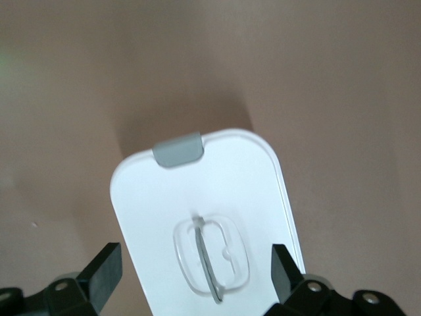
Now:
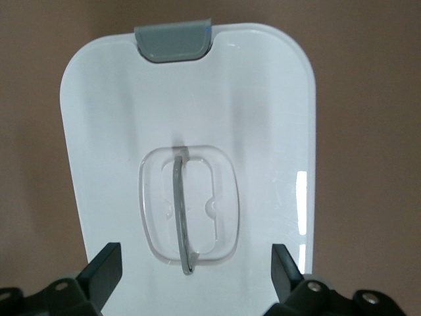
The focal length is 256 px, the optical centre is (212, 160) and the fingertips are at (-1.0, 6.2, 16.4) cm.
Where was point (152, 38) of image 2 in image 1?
[164, 153]
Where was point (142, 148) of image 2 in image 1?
[171, 222]
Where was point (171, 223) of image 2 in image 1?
[201, 268]
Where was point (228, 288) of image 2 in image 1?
[251, 307]
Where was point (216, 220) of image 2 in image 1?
[232, 260]
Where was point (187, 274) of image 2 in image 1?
[219, 303]
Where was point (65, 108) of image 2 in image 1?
[116, 206]
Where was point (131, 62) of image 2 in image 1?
[153, 170]
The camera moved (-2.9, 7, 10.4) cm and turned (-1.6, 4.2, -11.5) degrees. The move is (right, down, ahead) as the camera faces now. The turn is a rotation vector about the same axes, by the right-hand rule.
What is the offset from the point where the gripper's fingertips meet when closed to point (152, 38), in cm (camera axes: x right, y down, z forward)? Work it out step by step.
Same point in image 1: (164, 153)
Lens distortion: small
With the camera's turn undone = (164, 153) rotated by (1.6, -4.2, 11.5) degrees = (147, 134)
Shift in y = 134 − 38 = 96 px
Pixels from centre = 134 − 160 = -26 px
Depth = (focal length × move down − pixels from centre × move ahead) / shift = (256 × 7 − (-26) × 10.4) / 96 = (1792 − (-270.4)) / 96 = 2062.4 / 96 = 21.5 cm
Right of the camera ≈ -5.1 cm
Down from the camera ≈ -10.4 cm
Offset = (right, down, depth) − fingertips = (-5.1, -10.4, 21.5) − (-1.0, 6.2, 16.4) = (-4.1, -16.6, 5.1) cm
Between the fingers? no
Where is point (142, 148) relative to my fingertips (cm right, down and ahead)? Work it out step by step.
Same point in image 1: (171, 222)
Lens distortion: small
With the camera's turn undone = (171, 222) rotated by (1.6, -4.2, 11.5) degrees = (141, 204)
Shift in y = 204 − 148 = 56 px
Pixels from centre = 204 − 160 = 44 px
Depth = (focal length × move down − pixels from centre × move ahead) / shift = (256 × 7 − 44 × 10.4) / 56 = (1792 − 457.6) / 56 = 1334.4 / 56 = 23.8 cm
Right of the camera = (x − centre x) × depth / focal length = (142 − 212) × 23.8 / 256 = -6.5 cm
Down from the camera = (y − centre y) × depth / focal length = (148 − 160) × 23.8 / 256 = -1.1 cm
Offset = (right, down, depth) − fingertips = (-6.5, -1.1, 23.8) − (-1.0, 6.2, 16.4) = (-5.5, -7.3, 7.4) cm
Between the fingers? no
